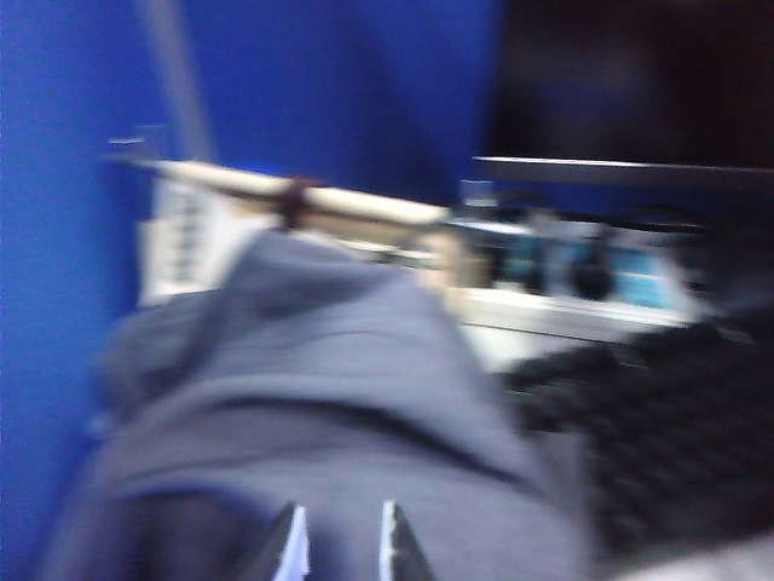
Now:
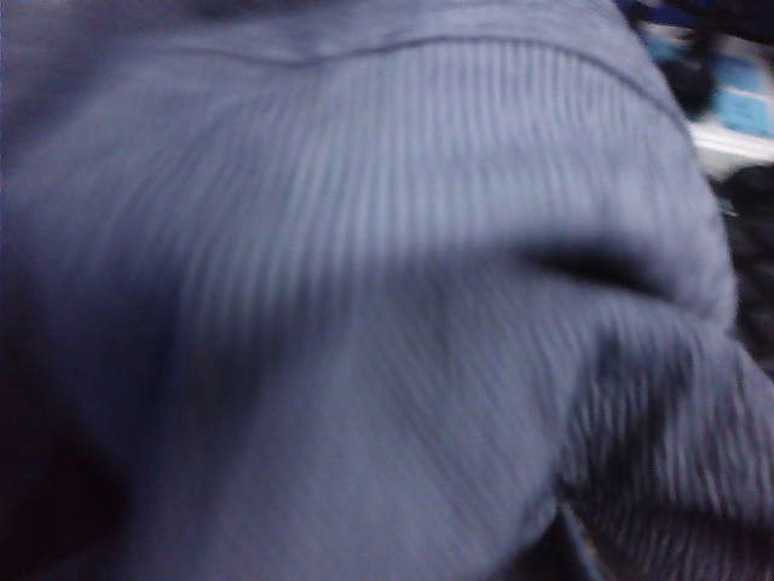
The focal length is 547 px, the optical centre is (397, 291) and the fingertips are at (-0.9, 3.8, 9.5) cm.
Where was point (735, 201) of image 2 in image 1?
[643, 355]
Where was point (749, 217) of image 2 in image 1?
[656, 363]
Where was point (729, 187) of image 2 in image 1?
[634, 347]
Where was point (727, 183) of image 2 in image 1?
[632, 344]
